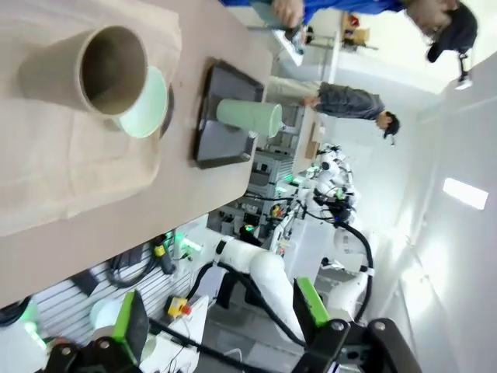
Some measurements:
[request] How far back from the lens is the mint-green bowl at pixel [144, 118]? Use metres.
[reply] Its depth is about 0.443 m.
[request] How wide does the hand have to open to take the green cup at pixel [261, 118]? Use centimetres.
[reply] 7.6 cm, roughly.
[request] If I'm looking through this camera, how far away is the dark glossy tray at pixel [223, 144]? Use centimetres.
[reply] Estimated at 83.8 cm.
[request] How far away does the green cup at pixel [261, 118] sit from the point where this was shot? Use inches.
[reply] Roughly 27.0 in.
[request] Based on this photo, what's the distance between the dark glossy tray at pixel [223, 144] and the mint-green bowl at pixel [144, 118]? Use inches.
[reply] Close to 16.1 in.
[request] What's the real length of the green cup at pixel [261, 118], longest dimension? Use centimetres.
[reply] Probably 17.8 cm.
